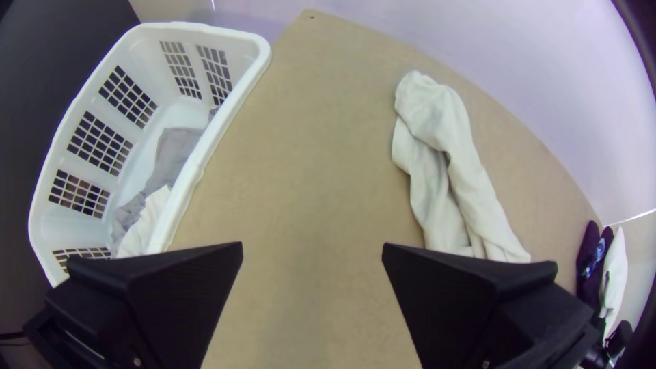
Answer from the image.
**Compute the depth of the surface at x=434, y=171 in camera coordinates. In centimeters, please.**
26.8 cm

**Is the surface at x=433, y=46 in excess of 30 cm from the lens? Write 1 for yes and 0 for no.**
1

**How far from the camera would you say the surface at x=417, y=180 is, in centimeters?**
27.2 cm

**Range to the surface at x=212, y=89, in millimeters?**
484 mm

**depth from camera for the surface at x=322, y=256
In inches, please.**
10.2 in

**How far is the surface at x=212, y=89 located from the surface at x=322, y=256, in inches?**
17.9 in

